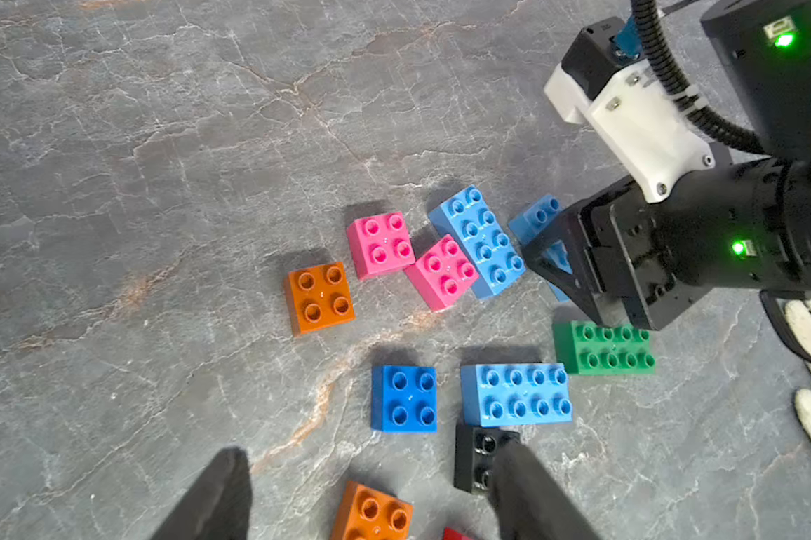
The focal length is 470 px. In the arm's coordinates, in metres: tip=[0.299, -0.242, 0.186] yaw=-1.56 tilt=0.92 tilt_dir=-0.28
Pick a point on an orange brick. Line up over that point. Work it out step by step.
Orange brick: at (371, 530)
Spot straight below the gripper: (247, 440)
Error right in the image ≈ 0.060 m
Error up in the image ≈ -0.039 m
Image right, in the arm's axes = (cos(yaw), sin(yaw)) = (cos(-1.56), sin(-1.56)) = (0.011, -1.000)
Image up, in the arm's axes = (-sin(yaw), cos(yaw)) = (1.000, 0.011)
Move = error right × image right + error up × image up = 0.060 × (0.011, -1.000) + (-0.039) × (1.000, 0.011) = (-0.038, -0.060) m
New position = tip + move = (0.299, -0.242) + (-0.038, -0.060) = (0.261, -0.302) m
Length of the move = √((-0.038)² + (-0.060)²) = 0.071 m
Already lined up (within 0.02 m)? 0.071 ≥ 0.02, so no
